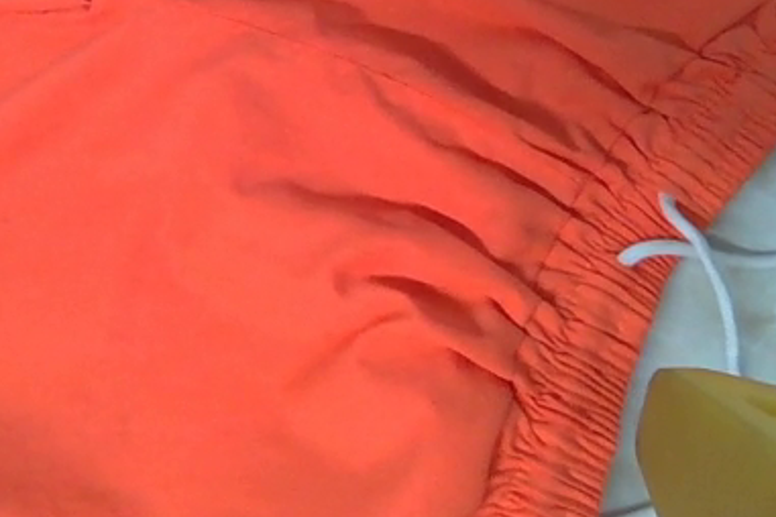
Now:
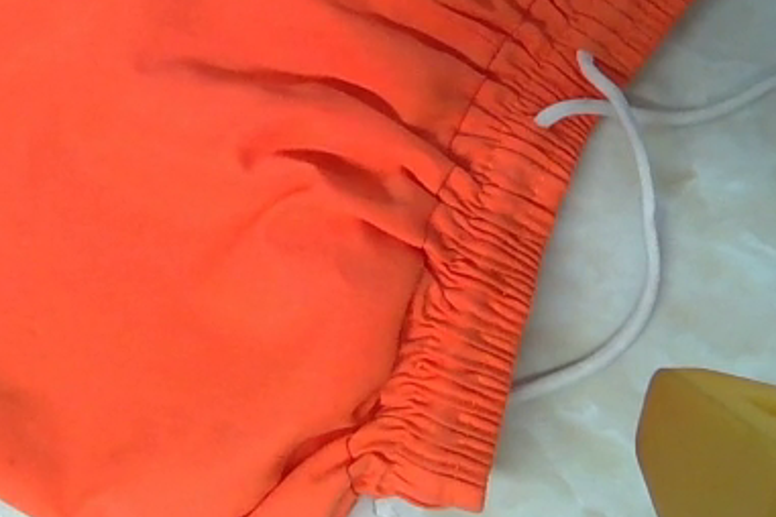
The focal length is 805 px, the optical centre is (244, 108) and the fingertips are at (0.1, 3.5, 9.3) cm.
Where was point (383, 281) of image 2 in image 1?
[473, 412]
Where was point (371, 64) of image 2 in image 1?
[459, 195]
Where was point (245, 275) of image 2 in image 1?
[336, 396]
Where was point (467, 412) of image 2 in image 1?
out of view
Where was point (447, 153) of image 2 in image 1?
[533, 287]
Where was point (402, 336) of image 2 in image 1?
[491, 468]
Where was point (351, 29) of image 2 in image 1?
[440, 161]
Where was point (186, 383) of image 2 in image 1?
[277, 499]
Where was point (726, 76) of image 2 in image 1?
out of view
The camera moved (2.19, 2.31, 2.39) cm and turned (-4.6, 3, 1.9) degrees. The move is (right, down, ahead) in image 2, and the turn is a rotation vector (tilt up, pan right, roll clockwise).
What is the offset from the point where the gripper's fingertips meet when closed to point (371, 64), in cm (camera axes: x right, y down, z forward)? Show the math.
In image 1: (459, 195)
Lens distortion: small
Corrected for the turn = (459, 195) rotated by (4.6, -3, -1.9) degrees = (415, 123)
Shift in y = 123 - 64 = 59 px
Pixels from centre = 123 - 108 = 15 px
Depth = (focal length * move down - pixels from centre * move ahead) / shift = (805 * 2.31 - 15 * 2.39) / 59 = (1859.55 - 35.85) / 59 = 1823.7 / 59 = 30.9 cm
Right of the camera = (x - centre x) * depth / focal length = (371 - 244) * 30.9 / 805 = 4.9 cm
Down from the camera = (y - centre y) * depth / focal length = (64 - 108) * 30.9 / 805 = -1.7 cm
From the fingertips = (right, down, depth) - fingertips = (4.9, -1.7, 30.9) - (0.1, 3.5, 9.3) = (4.8, -5.2, 21.6) cm
Between the fingers? no
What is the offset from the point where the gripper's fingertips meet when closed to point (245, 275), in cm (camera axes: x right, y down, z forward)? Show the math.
In image 1: (336, 396)
Lens distortion: small
Corrected for the turn = (336, 396) rotated by (4.6, -3, -1.9) degrees = (300, 321)
Shift in x = 300 - 245 = 55 px
Pixels from centre = 300 - 244 = 56 px
Depth = (focal length * move right - pixels from centre * move ahead) / shift = (805 * 2.19 - 56 * 2.39) / 55 = (1762.95 - 133.84) / 55 = 1629.11 / 55 = 29.6 cm
Right of the camera = (x - centre x) * depth / focal length = (245 - 244) * 29.6 / 805 = 0.0 cm
Down from the camera = (y - centre y) * depth / focal length = (275 - 108) * 29.6 / 805 = 6.1 cm
From the fingertips = (right, down, depth) - fingertips = (0.0, 6.1, 29.6) - (0.1, 3.5, 9.3) = (-0.1, 2.6, 20.3) cm
Between the fingers? no
